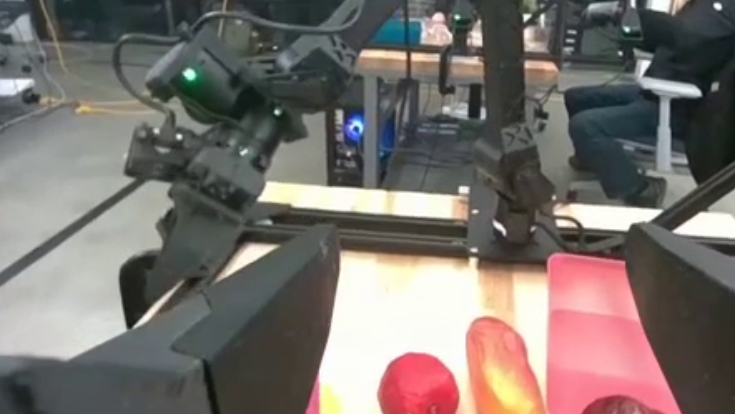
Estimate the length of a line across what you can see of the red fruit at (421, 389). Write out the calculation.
True span ≈ 6.5 cm
Edges: (379, 385), (458, 394)
Span in the image = √((458 − 379)² + (394 − 385)²) = 80 px
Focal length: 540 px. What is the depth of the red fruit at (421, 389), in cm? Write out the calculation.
Depth = focal length × true span / span in the image = 540 × 6.5 / 80 = 43.9 cm
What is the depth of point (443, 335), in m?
0.573
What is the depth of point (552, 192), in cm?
69.8
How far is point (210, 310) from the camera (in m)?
0.069
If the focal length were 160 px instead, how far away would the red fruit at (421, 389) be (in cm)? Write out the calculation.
Depth = focal length × true span / span in the image = 160 × 6.5 / 80 = 13.0 cm
